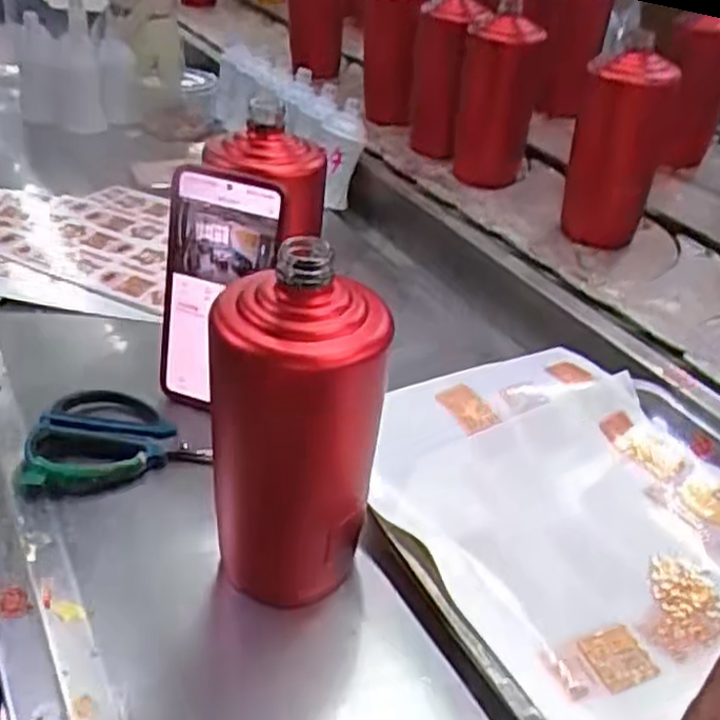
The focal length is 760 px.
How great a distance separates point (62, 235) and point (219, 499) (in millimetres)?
451

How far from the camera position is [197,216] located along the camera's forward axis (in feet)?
1.631

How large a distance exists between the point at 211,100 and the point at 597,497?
2.707 ft

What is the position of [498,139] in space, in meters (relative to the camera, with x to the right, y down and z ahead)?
(0.170, -0.270, 0.926)

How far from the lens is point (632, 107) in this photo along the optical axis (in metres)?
0.733

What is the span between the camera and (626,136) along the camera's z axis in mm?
746

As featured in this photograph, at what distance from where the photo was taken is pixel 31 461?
47.0 centimetres

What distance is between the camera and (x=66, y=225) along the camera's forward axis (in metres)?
0.773

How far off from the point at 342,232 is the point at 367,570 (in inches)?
18.80

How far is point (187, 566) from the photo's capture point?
1.453ft

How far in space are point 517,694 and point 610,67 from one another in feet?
1.966

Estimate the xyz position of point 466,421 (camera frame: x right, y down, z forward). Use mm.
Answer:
(72, 42, 512)

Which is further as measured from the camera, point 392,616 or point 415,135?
point 415,135

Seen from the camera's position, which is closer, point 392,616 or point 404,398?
point 392,616

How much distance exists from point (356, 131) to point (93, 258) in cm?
40.1

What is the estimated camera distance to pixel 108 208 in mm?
794

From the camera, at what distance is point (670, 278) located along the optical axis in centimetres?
74.6

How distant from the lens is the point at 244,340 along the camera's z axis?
1.073 feet

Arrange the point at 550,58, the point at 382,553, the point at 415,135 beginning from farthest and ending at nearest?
the point at 415,135 > the point at 550,58 > the point at 382,553

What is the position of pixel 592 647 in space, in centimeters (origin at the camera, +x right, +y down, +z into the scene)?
(12.4, 15.4, 40.6)

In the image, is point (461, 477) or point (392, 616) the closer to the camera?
point (392, 616)

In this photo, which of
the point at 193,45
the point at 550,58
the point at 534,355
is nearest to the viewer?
the point at 534,355

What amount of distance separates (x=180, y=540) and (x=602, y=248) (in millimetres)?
535
